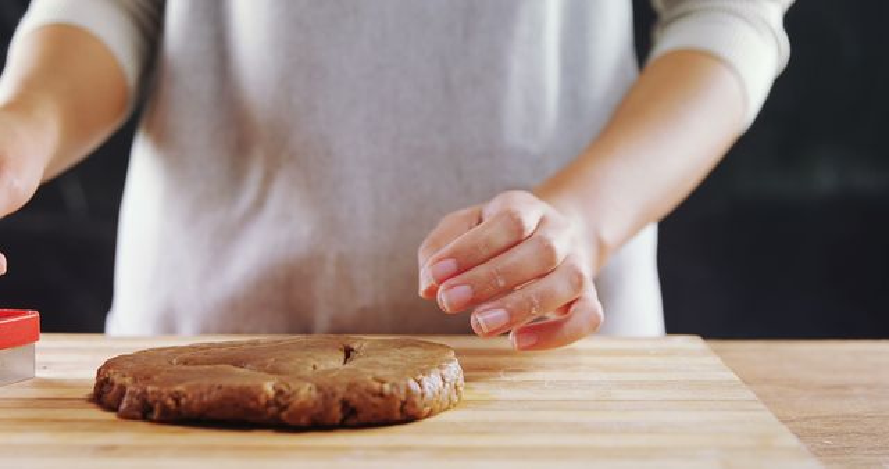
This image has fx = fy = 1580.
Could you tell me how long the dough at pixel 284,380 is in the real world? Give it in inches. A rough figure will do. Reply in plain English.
About 7 inches, I think.
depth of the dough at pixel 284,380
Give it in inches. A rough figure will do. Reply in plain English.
Around 32 inches.
